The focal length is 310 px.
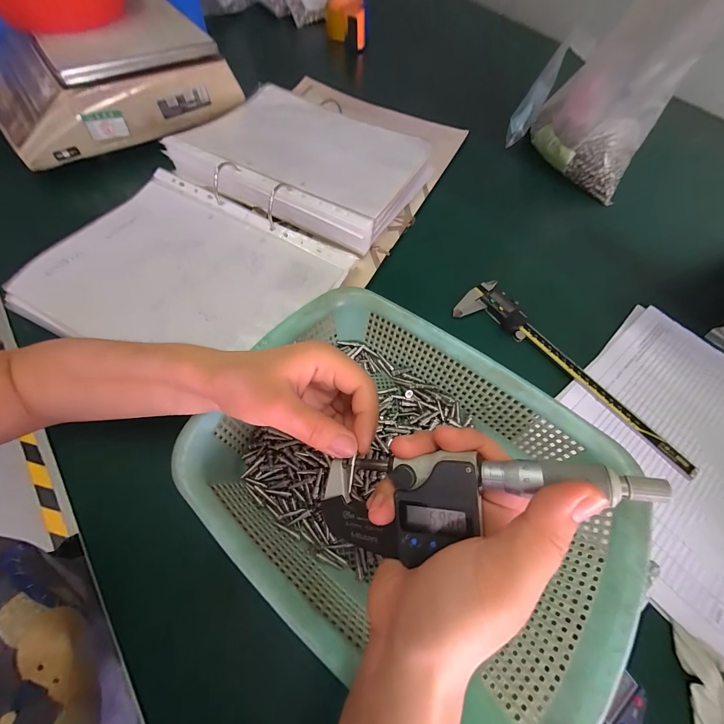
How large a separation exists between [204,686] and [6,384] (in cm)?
28.6

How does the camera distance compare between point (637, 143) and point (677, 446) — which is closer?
point (677, 446)

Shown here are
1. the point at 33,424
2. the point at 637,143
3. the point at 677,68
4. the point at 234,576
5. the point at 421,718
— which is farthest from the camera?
the point at 637,143

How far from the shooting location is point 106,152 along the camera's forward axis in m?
0.438

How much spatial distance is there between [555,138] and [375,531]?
2.038ft

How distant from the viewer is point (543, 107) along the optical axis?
51.3 cm

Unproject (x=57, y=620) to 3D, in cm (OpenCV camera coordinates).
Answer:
(-18.5, 15.7, 18.9)

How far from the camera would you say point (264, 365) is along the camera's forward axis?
18.6cm

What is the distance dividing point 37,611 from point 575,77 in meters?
0.867

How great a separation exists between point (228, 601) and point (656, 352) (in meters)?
0.531

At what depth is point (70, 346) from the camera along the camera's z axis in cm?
23.9

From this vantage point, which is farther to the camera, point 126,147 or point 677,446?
point 126,147

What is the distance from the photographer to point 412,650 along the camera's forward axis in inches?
4.83

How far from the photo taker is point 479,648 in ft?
0.395

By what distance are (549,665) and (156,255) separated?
1.669 ft

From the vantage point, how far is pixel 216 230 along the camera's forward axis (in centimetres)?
38.8

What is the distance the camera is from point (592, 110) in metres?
0.452

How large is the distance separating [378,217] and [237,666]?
0.473 meters

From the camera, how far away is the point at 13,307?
32.2cm

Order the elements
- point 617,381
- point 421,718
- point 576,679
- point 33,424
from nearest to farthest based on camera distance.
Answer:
point 421,718, point 576,679, point 33,424, point 617,381

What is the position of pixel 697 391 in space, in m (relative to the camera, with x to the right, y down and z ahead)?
(0.369, 0.032, 0.341)

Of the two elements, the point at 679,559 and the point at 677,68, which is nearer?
the point at 679,559

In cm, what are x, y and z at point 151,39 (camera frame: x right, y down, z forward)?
(-27.7, -42.6, 40.9)
